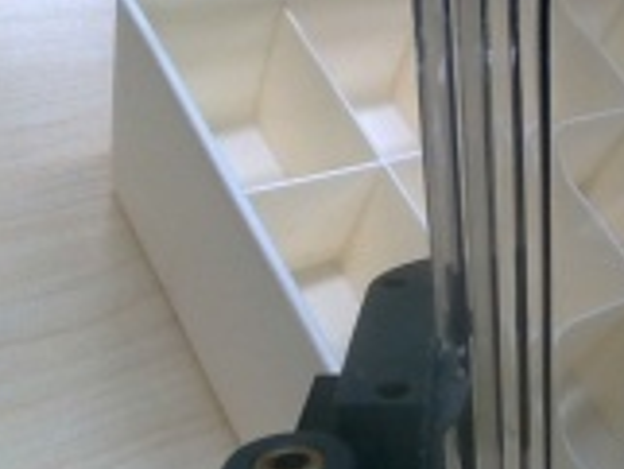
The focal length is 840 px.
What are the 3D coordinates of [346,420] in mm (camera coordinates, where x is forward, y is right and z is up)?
(74, 3, -16)

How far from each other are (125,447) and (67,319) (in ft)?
0.13

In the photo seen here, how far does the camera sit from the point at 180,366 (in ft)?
0.77

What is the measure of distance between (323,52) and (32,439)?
14.7 centimetres

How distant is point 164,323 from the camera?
0.793 feet

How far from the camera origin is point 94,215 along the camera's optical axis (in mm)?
257

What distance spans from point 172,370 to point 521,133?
17.4 cm

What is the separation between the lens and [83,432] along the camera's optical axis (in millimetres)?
219

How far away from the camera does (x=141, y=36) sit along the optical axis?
0.665 ft

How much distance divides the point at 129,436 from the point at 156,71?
0.09 meters

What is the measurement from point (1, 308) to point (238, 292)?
0.239 ft

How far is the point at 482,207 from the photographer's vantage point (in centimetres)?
7.8

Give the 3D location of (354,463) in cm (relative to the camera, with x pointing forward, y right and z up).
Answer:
(7.0, 0.4, -1.9)

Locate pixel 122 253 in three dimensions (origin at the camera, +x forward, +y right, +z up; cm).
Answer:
(25.2, -5.2, -0.6)

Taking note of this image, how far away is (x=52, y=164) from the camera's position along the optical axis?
0.864ft

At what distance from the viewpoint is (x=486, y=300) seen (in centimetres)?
8.0

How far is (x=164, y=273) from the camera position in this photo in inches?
9.45

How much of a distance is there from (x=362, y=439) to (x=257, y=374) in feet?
0.42
